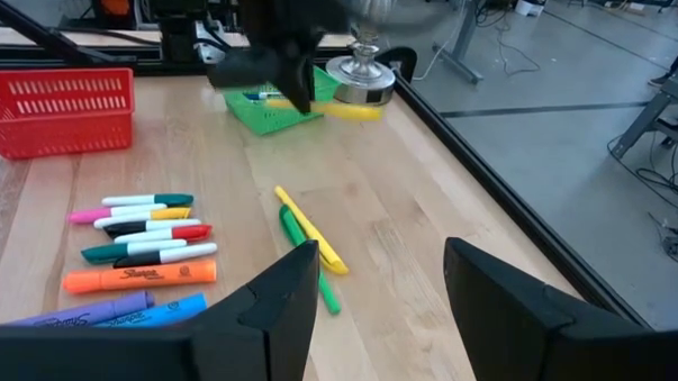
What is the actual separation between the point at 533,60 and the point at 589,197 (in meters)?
2.07

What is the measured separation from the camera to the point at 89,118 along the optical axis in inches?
15.73

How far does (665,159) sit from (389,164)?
2917mm

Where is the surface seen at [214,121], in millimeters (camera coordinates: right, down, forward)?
(-177, -98, 517)

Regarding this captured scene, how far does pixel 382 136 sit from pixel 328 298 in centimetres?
30.0

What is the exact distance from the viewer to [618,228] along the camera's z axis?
6.009 feet

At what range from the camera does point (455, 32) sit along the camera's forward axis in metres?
3.48

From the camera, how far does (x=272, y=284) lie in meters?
0.07

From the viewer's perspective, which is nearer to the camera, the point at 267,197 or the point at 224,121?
the point at 267,197

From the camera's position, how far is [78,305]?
298 mm

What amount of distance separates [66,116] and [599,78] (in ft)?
13.84

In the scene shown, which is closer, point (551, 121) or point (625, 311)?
point (625, 311)

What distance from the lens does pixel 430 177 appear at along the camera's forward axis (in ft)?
1.64

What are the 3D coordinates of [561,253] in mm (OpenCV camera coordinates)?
(254, 72, 408)

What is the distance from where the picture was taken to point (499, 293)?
74 millimetres

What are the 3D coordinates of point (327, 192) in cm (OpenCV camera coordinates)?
(-1.4, 0.3, 44.3)

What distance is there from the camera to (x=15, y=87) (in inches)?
17.32

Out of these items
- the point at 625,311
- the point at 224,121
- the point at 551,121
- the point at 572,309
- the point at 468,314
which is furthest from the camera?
the point at 551,121

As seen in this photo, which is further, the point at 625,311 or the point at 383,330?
the point at 625,311

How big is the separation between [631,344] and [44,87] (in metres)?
0.59

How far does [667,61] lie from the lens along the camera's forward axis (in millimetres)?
4016

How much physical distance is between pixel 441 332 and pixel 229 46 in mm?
554

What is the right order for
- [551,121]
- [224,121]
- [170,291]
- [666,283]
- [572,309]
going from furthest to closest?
[551,121] > [666,283] > [224,121] > [170,291] > [572,309]
